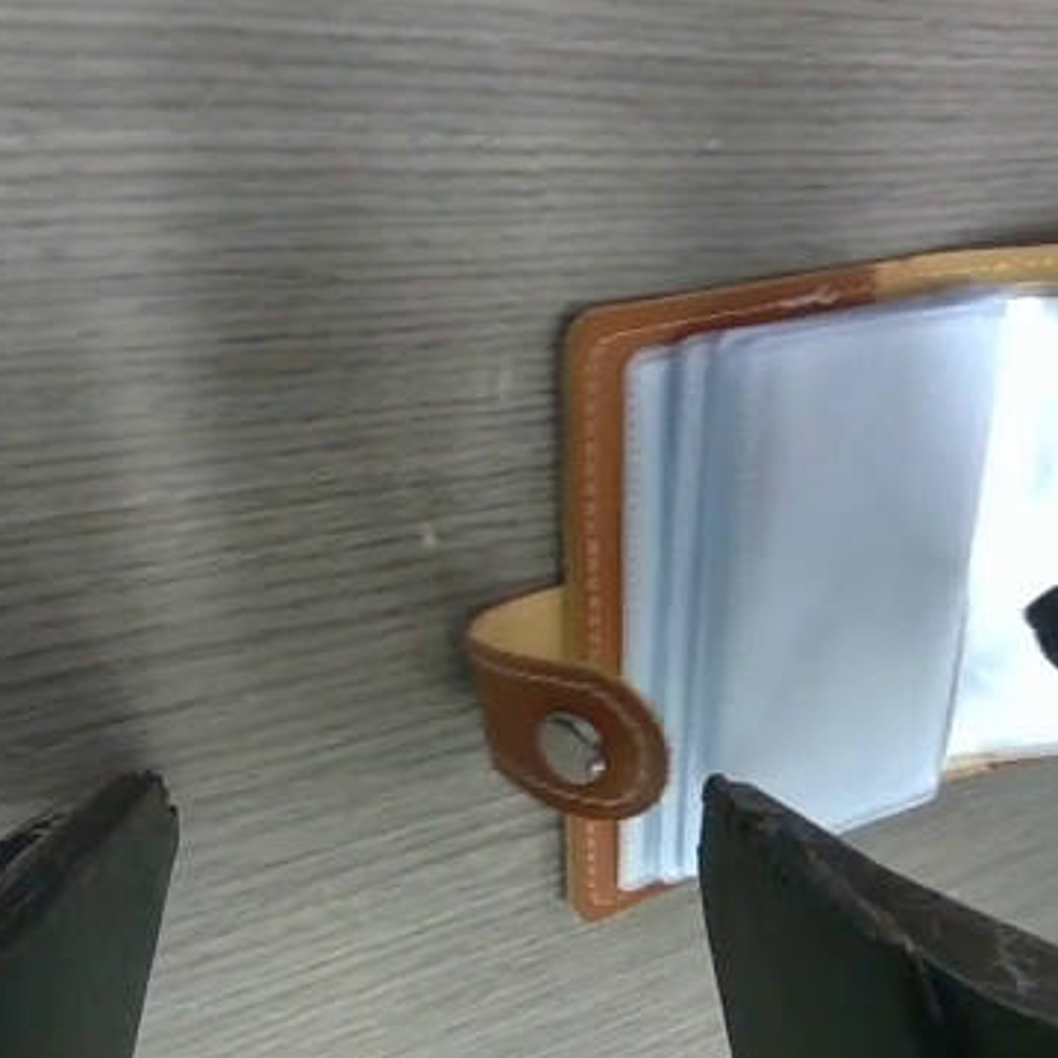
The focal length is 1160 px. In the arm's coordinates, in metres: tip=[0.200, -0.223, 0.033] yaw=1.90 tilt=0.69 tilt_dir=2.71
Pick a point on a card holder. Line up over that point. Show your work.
Card holder: pixel (574, 733)
Where the gripper would land: (357, 737)
Gap right in the image ~ 0.017 m
Gap up in the image ~ 0.009 m
Image right, in the arm's axes = (cos(yaw), sin(yaw)) = (cos(1.90), sin(1.90)) = (-0.323, 0.946)
Image up, in the arm's axes = (-sin(yaw), cos(yaw)) = (-0.946, -0.323)
Move = gap right * image right + gap up * image up = 0.017 * (-0.323, 0.946) + 0.009 * (-0.946, -0.323) = (-0.014, 0.013) m
Target = tip + move = (0.200, -0.223) + (-0.014, 0.013) = (0.186, -0.210) m
Length of the move = sqrt((-0.014)**2 + 0.013**2) = 0.019 m
Lined up before moving (within 0.02 m)? 0.019 < 0.02, so yes
